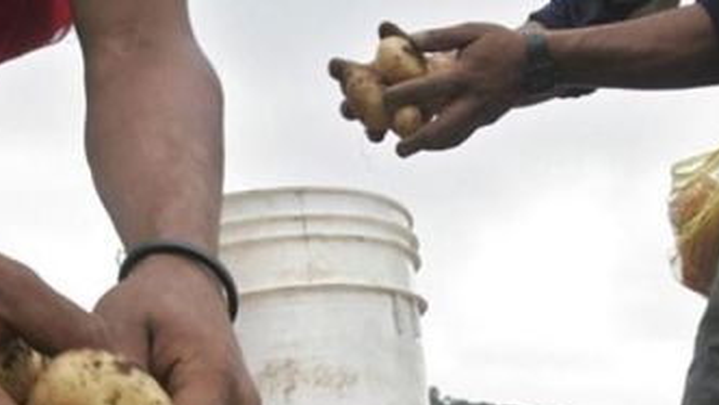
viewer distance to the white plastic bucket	1.82 m
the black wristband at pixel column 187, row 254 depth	1.20 m
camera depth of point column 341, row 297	1.84 m
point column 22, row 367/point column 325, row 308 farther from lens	Point column 325, row 308
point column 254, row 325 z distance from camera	1.83 m
